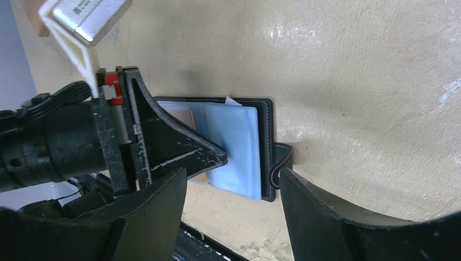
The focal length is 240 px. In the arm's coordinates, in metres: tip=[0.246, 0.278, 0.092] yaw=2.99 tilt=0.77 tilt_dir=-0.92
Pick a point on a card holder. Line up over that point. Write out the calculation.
Card holder: at (274, 150)
Spot straight below the gripper: (284, 140)
Error right in the picture ≈ -0.008 m
Error up in the picture ≈ -0.011 m
Picture right, in the arm's axes = (cos(yaw), sin(yaw)) = (cos(2.99), sin(2.99)) = (-0.989, 0.151)
Picture up, in the arm's axes = (-sin(yaw), cos(yaw)) = (-0.151, -0.989)
Move = error right × picture right + error up × picture up = -0.008 × (-0.989, 0.151) + (-0.011) × (-0.151, -0.989) = (0.010, 0.010) m
Goal = tip + move = (0.246, 0.278) + (0.010, 0.010) = (0.256, 0.288) m
Length of the move = √(0.010² + 0.010²) = 0.014 m
Lined up before the move (within 0.02 m)? 0.014 < 0.02, so yes
